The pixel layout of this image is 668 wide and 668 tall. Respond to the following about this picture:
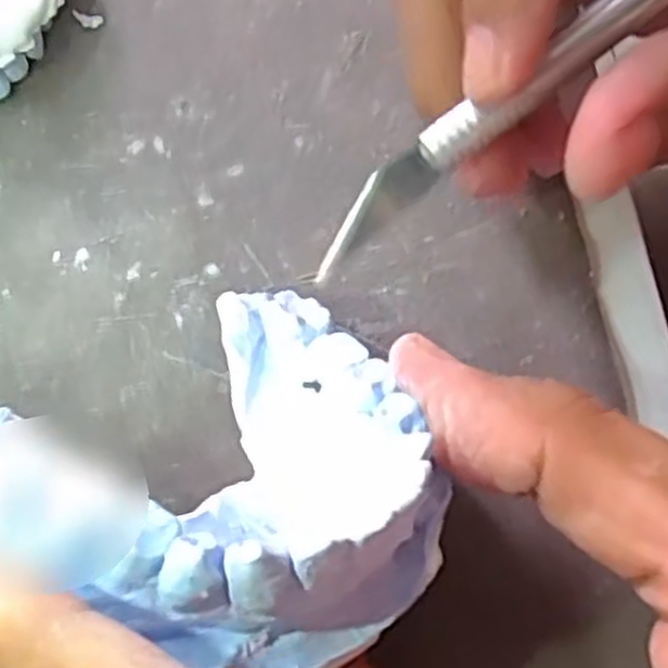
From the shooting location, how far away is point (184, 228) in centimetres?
17.4

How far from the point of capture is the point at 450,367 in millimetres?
122

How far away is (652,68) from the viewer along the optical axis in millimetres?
118

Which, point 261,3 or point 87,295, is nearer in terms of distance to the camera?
point 87,295

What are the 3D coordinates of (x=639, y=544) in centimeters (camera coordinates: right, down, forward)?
(4.0, 2.7, 11.2)

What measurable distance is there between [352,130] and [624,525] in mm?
103

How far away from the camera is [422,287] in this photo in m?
0.17

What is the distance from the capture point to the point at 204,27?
0.20m

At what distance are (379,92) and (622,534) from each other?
4.39 inches

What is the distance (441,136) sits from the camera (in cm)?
13.1

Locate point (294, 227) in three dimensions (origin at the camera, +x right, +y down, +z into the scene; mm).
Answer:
(-9, -23, 172)

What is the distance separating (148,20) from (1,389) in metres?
0.10

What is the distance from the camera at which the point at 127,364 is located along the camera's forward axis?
0.16 metres

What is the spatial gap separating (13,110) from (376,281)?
0.10 meters

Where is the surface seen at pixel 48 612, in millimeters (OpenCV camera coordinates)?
(-29, 28, 85)

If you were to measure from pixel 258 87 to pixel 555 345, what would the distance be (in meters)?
0.09

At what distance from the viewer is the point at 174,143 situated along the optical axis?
182 mm

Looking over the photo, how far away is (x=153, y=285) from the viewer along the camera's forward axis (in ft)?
0.55

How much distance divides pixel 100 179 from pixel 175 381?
52 mm
